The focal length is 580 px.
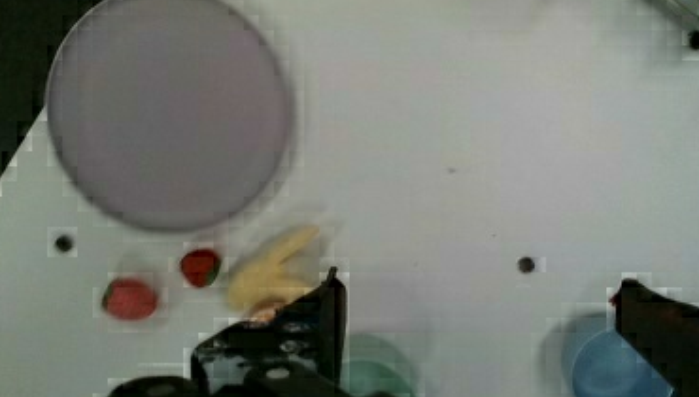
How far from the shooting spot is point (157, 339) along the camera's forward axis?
599 millimetres

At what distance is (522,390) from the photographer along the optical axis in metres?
0.605

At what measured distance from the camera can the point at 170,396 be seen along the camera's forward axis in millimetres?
95

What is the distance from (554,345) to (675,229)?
17.7cm

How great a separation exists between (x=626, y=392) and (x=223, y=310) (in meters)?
0.420

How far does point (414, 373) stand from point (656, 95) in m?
0.387

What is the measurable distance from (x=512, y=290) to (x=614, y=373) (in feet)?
0.440

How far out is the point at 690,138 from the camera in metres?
0.610

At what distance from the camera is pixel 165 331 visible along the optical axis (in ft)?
1.963

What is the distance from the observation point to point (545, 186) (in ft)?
1.991

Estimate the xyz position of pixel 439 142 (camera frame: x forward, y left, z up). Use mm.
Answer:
(606, -94, 58)

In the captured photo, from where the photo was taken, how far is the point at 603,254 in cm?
60.7

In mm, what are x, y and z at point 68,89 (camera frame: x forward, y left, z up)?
(541, 256, 99)

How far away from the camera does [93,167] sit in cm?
54.7

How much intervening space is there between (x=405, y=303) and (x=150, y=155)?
0.292 meters

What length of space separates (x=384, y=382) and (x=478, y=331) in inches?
4.37

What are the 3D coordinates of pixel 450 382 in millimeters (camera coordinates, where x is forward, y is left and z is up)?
(599, -104, -189)

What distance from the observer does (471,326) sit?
0.604 m
